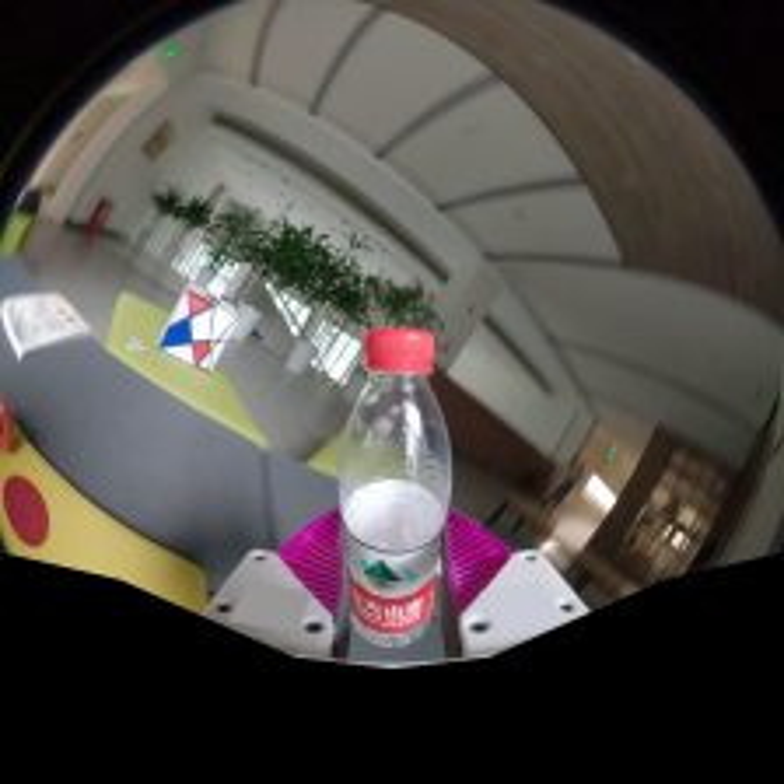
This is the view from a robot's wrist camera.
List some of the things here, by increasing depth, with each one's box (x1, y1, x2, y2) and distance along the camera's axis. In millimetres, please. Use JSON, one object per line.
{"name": "yellow-green bench", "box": [308, 430, 343, 476], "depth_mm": 935}
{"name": "green potted plant", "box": [164, 196, 214, 262], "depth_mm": 4211}

